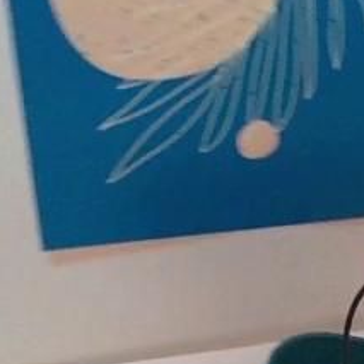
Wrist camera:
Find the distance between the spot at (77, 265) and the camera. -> 601 mm
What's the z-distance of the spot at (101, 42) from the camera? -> 527 mm
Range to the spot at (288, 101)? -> 572 mm
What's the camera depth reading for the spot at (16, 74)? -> 526 mm
